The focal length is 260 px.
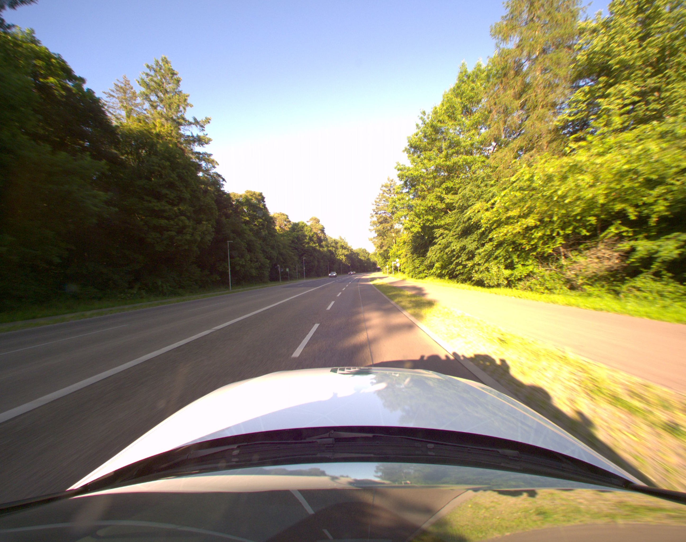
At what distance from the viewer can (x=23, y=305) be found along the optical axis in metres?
12.1

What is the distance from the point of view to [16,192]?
9.89m

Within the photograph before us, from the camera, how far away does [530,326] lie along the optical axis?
6529 millimetres

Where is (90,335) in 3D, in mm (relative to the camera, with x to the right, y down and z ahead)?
(-6941, 1770, 6923)

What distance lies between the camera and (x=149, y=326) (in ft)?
26.6

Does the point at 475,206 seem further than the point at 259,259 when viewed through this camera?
No

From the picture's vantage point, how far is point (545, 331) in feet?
19.5

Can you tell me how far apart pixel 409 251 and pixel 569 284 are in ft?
85.7

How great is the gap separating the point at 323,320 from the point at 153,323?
558 cm

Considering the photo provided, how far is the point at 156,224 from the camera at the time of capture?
18.2m

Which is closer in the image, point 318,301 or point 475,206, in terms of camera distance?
point 318,301

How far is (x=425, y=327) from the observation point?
7.07 meters

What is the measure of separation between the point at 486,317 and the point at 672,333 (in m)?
3.60

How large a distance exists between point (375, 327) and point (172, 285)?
2138cm

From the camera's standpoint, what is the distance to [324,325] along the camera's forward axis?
7501mm

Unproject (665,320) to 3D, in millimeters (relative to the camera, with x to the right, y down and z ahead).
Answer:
(7857, 1256, 6354)

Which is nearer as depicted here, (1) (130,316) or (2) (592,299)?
(2) (592,299)

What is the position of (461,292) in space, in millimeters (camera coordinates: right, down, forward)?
(7038, 1391, 15905)

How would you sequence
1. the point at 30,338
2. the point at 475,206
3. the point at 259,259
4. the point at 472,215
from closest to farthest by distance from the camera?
the point at 30,338 → the point at 475,206 → the point at 472,215 → the point at 259,259

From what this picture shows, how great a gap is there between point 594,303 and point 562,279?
13.3ft

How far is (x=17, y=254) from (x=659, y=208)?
2386 cm

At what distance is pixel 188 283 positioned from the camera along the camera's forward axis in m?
24.1

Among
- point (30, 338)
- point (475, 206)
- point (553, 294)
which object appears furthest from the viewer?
point (475, 206)
